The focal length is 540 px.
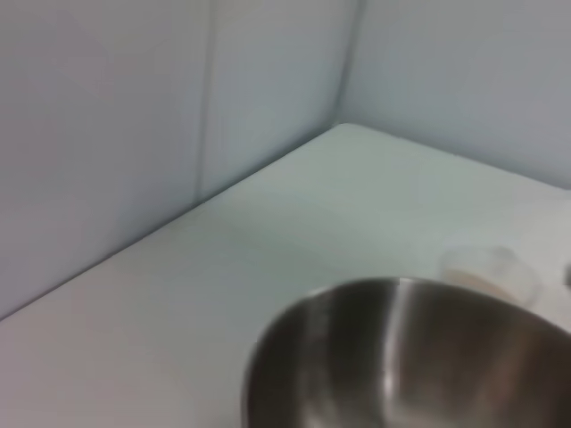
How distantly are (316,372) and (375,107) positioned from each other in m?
0.596

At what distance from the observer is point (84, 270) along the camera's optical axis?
47.2 cm

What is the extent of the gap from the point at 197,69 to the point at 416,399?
334 mm

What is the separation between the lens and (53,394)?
0.356 m

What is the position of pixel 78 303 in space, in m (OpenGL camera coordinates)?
(-0.159, -0.069, -0.431)

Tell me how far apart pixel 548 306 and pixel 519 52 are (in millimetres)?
377

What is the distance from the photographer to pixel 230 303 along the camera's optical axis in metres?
0.452

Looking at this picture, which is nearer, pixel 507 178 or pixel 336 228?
pixel 336 228

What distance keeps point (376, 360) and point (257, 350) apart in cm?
11.9

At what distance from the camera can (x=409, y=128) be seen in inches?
33.17

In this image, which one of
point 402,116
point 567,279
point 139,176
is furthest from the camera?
point 402,116

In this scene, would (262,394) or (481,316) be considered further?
(481,316)

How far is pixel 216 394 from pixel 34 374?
0.402ft

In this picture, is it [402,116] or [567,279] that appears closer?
[567,279]

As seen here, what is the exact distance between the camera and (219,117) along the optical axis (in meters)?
0.564

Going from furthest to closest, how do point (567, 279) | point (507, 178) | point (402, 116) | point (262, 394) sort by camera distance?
point (402, 116), point (507, 178), point (567, 279), point (262, 394)

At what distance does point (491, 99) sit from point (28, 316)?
64.4 cm

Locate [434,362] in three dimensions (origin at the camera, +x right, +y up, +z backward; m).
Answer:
(0.104, -0.098, -0.368)

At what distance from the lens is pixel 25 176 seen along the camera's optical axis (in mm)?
378

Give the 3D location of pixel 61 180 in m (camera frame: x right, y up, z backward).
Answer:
(-0.163, 0.027, -0.408)

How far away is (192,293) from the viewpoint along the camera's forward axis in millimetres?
458

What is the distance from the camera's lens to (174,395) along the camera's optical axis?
14.44 inches

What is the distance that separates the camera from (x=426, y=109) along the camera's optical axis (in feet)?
2.681
